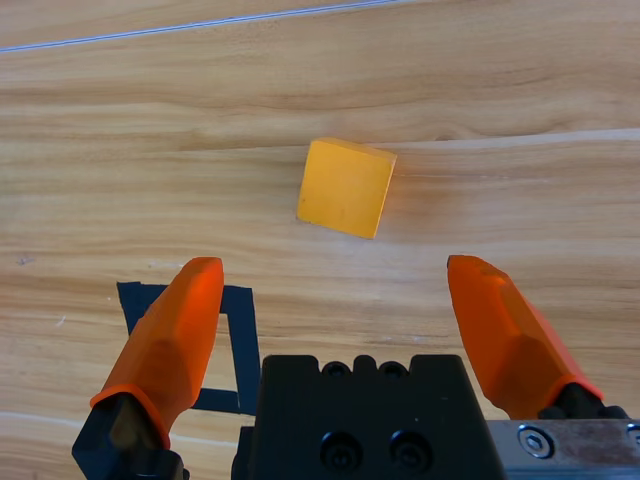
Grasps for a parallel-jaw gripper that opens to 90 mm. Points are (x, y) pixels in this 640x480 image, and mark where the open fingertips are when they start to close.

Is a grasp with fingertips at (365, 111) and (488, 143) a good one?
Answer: No

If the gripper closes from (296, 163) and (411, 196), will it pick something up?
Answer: Yes

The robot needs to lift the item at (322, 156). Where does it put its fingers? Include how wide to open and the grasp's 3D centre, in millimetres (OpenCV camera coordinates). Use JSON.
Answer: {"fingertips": [[296, 167], [409, 196]], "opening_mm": 62, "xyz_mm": [17, -35, 209]}

